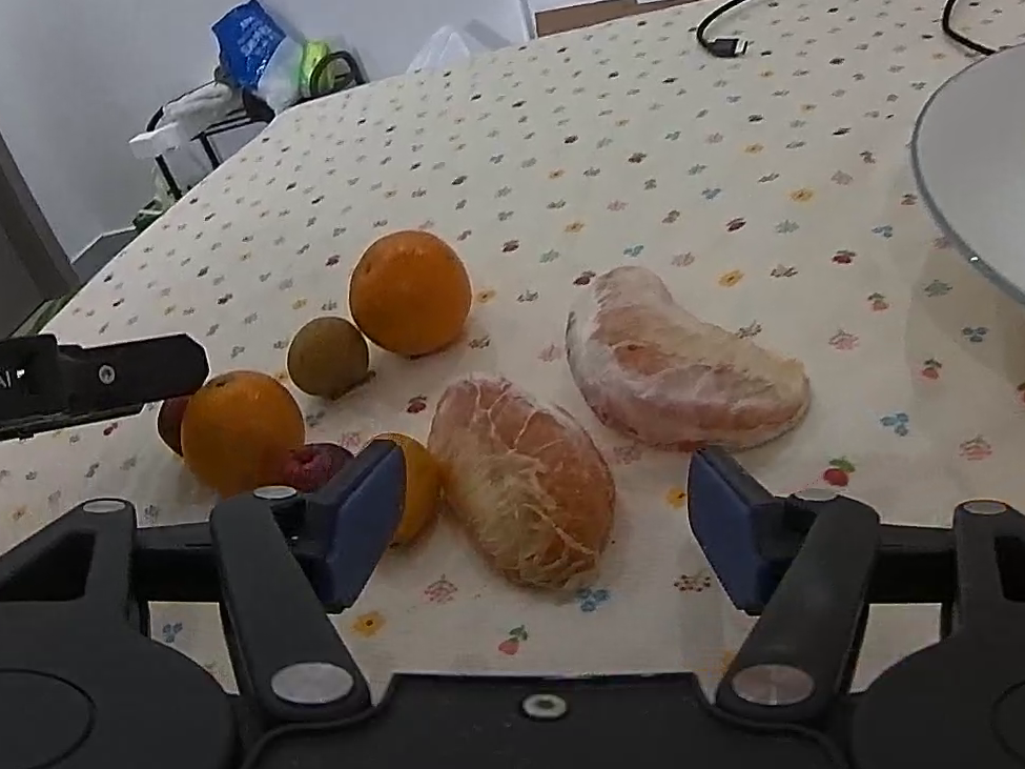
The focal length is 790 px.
Which would turn out longer in real life, the brownish fruit at (326, 356) or the small orange fruit at (408, 294)? small orange fruit
Going from the brownish fruit at (326, 356) to the small orange fruit at (408, 294), what are the camera-frame left/right, up/down and forward/back distances? (Unit: mm) No need to be exact. Positive means right and up and forward. [28, 20, -3]
Given the small orange fruit at (408, 294), is the peeled pomelo segment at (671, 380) left or right of it in the image? right
